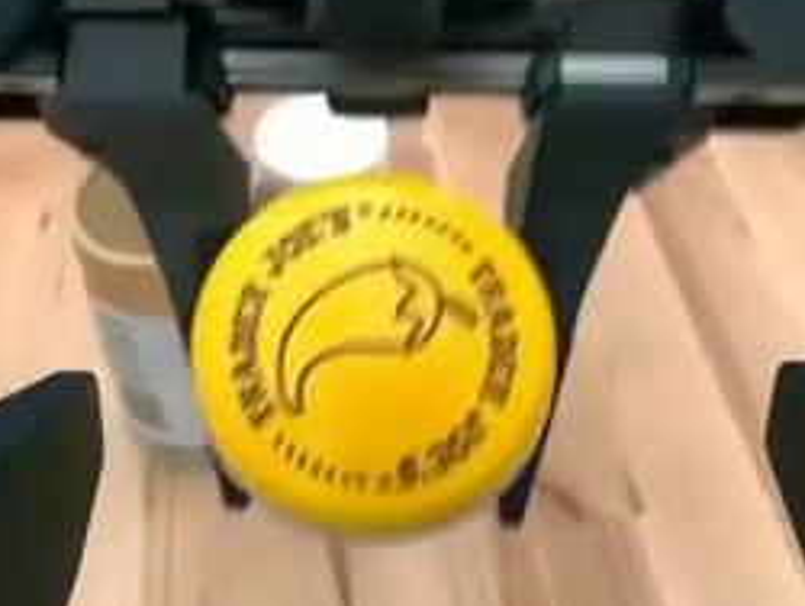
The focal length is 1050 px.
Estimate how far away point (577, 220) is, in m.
0.181
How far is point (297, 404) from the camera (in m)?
0.134
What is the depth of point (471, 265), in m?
0.138
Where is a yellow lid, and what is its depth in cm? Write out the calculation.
Position in the image: (378, 356)
Edge pixels: (194, 352), (555, 352)
Apparent span = 555 - 194 = 361 px
Actual span ≈ 4.7 cm
Depth = focal length · actual span / apparent span = 1050 · 4.7 / 361 = 13.7 cm
